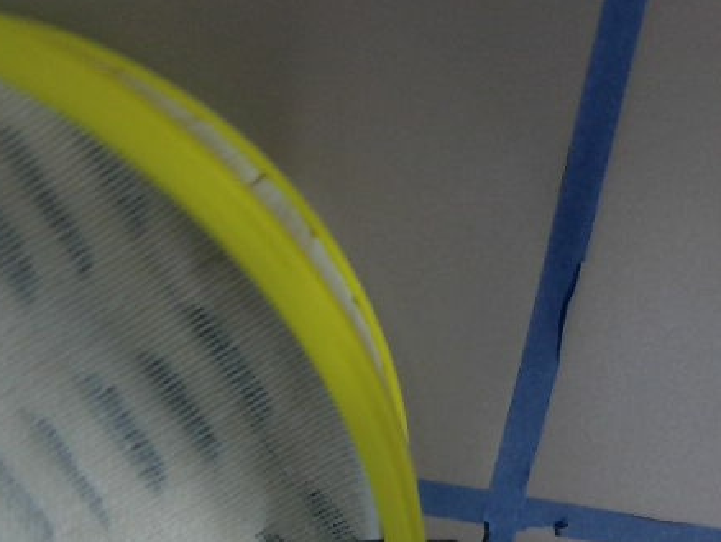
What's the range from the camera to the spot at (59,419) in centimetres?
About 16.0 centimetres.

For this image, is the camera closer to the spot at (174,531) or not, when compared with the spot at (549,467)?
Yes.

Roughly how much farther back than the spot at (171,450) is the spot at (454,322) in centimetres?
About 2.8 centimetres.

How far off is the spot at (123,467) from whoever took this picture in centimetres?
About 16.1 centimetres.

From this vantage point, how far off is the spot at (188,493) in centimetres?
About 16.0 centimetres.

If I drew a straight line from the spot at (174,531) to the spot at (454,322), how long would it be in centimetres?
About 8.1 centimetres.

